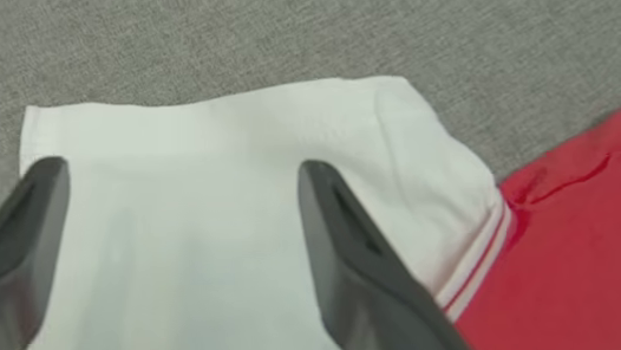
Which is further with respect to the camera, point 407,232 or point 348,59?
point 348,59

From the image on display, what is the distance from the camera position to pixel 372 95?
18.1 cm

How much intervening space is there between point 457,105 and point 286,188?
0.073m

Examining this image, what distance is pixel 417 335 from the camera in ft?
0.251

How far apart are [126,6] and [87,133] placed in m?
0.053

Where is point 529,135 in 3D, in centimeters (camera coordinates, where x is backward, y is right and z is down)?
(-21.4, 7.1, -1.4)

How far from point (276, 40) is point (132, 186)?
0.243ft

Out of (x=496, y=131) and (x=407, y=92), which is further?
(x=496, y=131)

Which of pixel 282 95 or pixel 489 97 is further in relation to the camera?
pixel 489 97

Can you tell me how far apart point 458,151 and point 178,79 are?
0.088m

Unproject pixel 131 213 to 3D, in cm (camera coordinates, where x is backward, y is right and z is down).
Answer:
(-16.4, -5.2, 1.2)

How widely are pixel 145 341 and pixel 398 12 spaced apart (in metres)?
0.143

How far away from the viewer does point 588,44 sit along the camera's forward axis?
0.233 metres

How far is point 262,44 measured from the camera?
0.201 m

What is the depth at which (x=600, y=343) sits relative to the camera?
19.5 centimetres

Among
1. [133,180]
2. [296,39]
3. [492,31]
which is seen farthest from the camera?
[492,31]

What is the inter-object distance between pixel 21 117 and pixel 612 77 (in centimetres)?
20.6

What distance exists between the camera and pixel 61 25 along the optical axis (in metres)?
0.185

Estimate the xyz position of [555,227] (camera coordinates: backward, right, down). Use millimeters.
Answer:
(-201, 73, 16)

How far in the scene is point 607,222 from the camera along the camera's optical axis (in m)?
0.206

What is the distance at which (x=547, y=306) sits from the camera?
19.3cm

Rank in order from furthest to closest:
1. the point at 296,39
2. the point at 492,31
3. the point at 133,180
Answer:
the point at 492,31, the point at 296,39, the point at 133,180

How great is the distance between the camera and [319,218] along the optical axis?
94mm
